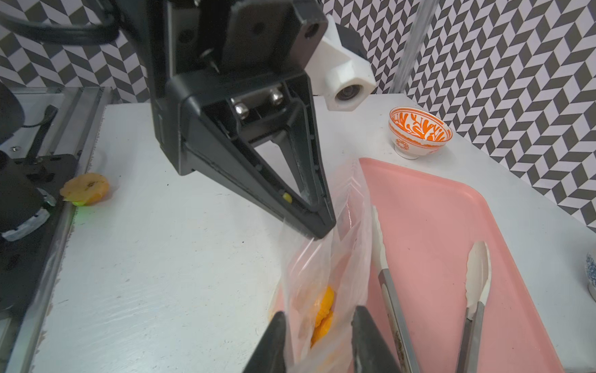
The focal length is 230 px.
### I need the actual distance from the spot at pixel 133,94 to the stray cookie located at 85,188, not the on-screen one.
28.6 centimeters

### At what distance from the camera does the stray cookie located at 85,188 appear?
27.3 centimeters

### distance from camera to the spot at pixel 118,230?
25.4 centimeters

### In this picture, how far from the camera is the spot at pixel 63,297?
20.4 centimeters

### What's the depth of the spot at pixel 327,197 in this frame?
12.5 centimeters

